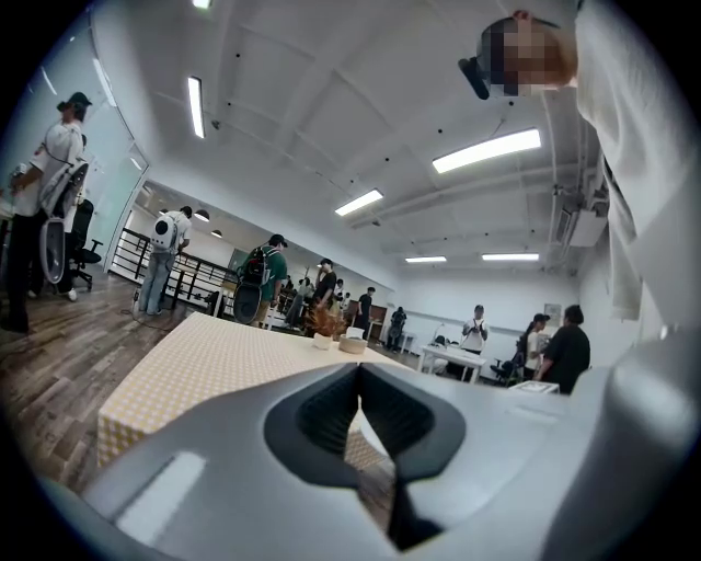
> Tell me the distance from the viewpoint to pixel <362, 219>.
431 centimeters from the camera.
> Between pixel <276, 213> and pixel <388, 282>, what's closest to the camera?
It's pixel <276, 213>.
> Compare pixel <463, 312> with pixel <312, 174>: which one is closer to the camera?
Pixel <312, 174> is closer.
